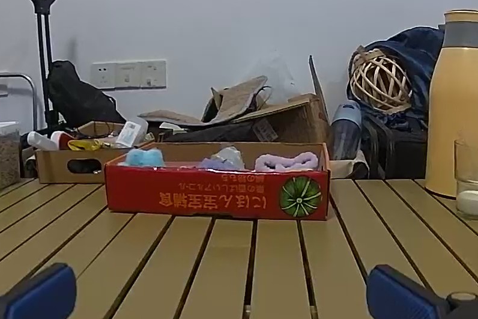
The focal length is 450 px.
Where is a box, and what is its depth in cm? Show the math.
Pixel: (179, 188)
Endpoints: (105, 177), (328, 182)
Apparent span = sqrt((328 - 105)^2 + (182 - 177)^2) = 223 px
True span ≈ 31.8 cm
Depth = focal length * true span / apparent span = 450 * 31.8 / 223 = 64.2 cm
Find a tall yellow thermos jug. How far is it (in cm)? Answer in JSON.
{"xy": [466, 94], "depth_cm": 62.2}
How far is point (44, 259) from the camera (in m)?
0.481
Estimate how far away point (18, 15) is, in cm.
138.3
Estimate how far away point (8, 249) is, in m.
0.510
